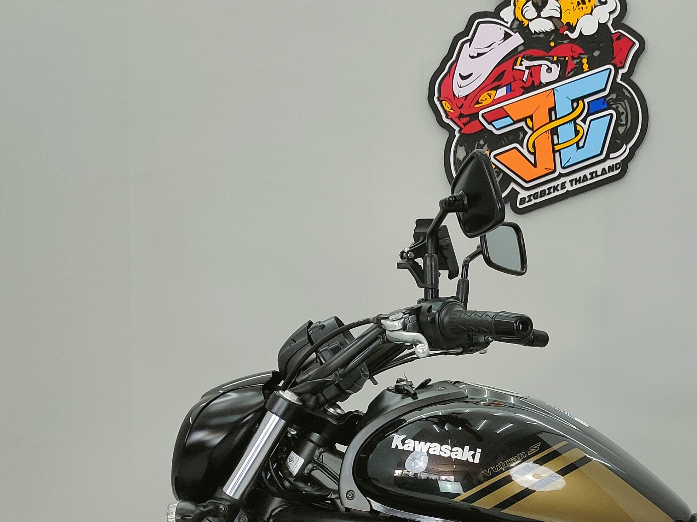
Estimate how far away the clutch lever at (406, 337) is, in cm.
213.0
